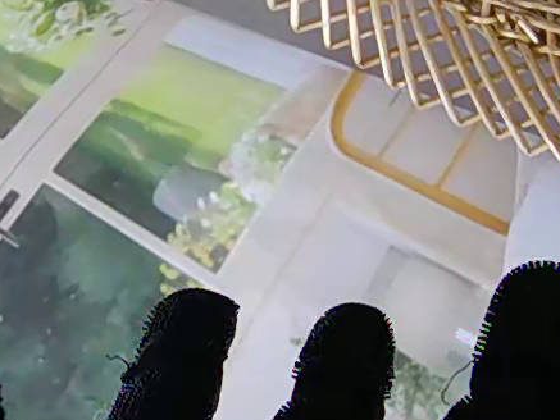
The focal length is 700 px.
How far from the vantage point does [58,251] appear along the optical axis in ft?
2.043

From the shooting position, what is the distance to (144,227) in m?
0.604

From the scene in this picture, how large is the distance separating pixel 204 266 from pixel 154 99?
17.5 centimetres

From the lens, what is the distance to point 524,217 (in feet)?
1.679

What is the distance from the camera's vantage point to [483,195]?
1.722 ft

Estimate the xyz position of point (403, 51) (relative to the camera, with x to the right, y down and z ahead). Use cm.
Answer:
(5.3, -6.8, 30.2)

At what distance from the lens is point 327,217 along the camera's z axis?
1.814 feet

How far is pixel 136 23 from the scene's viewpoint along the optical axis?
0.686m

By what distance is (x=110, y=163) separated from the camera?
63.6 cm

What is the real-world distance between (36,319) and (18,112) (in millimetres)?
219

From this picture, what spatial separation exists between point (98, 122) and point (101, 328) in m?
0.197

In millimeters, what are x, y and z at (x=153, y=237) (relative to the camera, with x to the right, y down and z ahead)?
(-109, 23, 597)

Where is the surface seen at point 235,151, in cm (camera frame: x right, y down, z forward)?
(-3.9, -5.0, 59.7)

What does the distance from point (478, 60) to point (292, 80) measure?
0.318 meters

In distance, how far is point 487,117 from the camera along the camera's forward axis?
11.71 inches

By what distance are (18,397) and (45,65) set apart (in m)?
0.329

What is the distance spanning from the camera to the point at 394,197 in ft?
1.781

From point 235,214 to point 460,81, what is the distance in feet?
0.992
